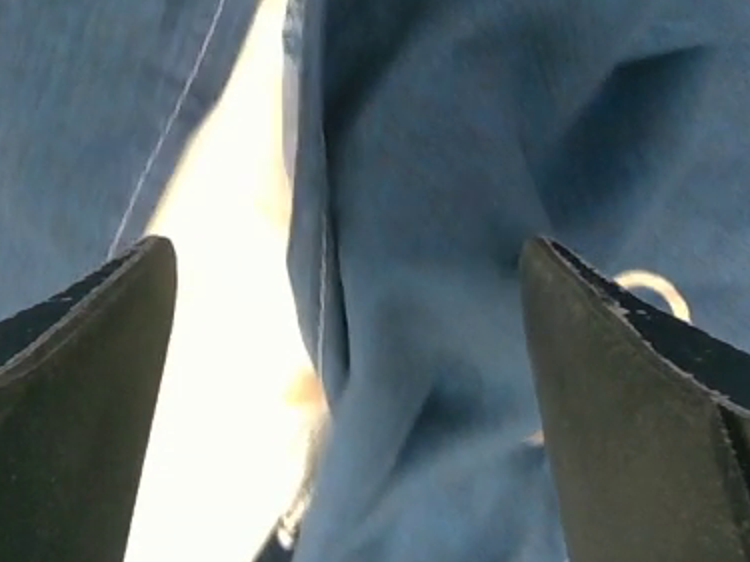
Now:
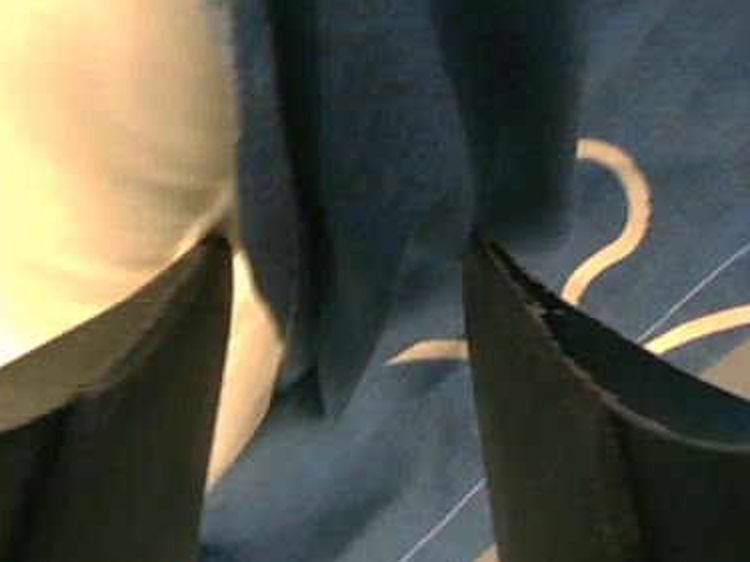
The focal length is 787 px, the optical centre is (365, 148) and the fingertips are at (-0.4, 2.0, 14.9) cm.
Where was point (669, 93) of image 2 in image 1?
[695, 236]
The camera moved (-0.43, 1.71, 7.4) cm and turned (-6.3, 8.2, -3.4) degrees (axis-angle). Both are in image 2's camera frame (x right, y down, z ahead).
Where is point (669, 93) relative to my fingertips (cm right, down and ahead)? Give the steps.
In image 1: (695, 236)
Lens distortion: small
Without the rotation = (695, 236) rotated by (6.3, -8.2, 3.4) degrees = (564, 162)
Disparity in x = 564 - 669 = -105 px
Pixels from centre = 564 - 365 = 199 px
Depth = (focal length * move right - pixels from centre * move ahead) / disparity = (787 * (-0.43) - 199 * 7.4) / (-105) = (-338.41 - 1472.6) / (-105) = -1811.01 / (-105) = 17.2 cm
Right of the camera = (x - centre x) * depth / focal length = (669 - 365) * 17.2 / 787 = 6.6 cm
Down from the camera = (y - centre y) * depth / focal length = (93 - 148) * 17.2 / 787 = -1.2 cm
Offset = (right, down, depth) - fingertips = (6.6, -1.2, 17.2) - (-0.4, 2.0, 14.9) = (7.0, -3.2, 2.3) cm
Between the fingers? no
